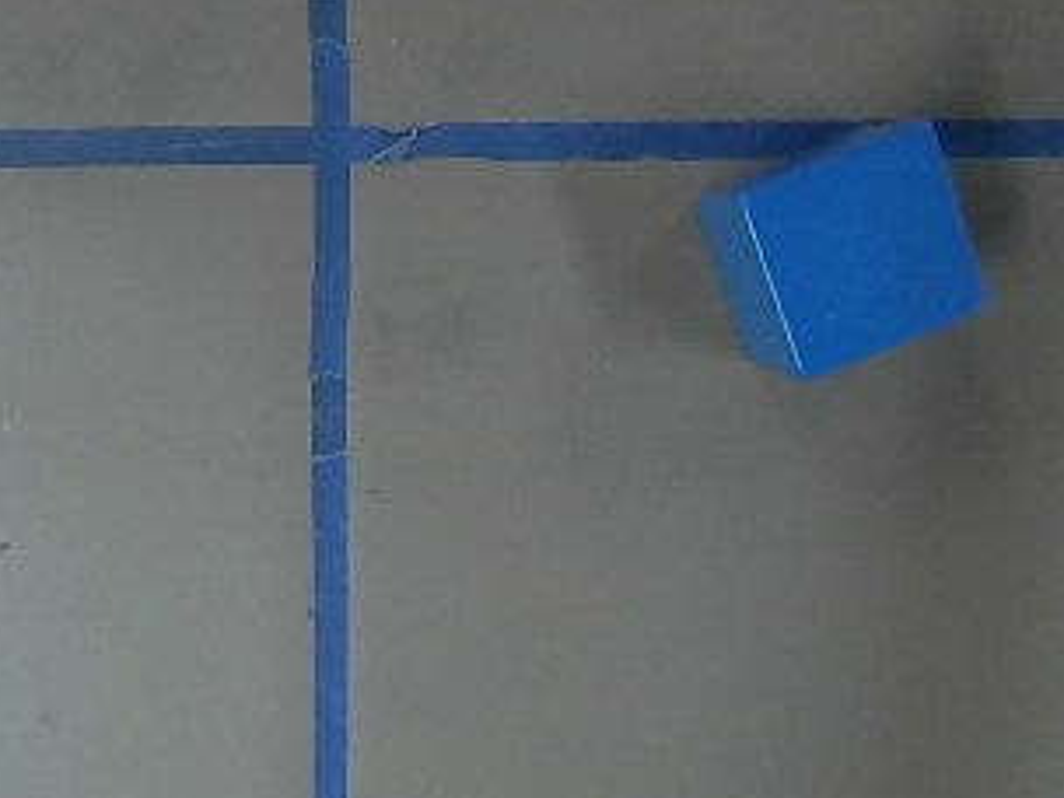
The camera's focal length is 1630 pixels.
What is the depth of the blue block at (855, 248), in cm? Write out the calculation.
True size ~ 5.9 cm
Edge pixels: (728, 298), (956, 210)
Apparent size = sqrt((956 - 728)**2 + (298 - 210)**2) = 244 px
Depth = focal length * true size / apparent size = 1630 * 5.9 / 244 = 39.4 cm
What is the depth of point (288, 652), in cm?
47.5
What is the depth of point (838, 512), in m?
0.464
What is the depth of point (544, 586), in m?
0.469
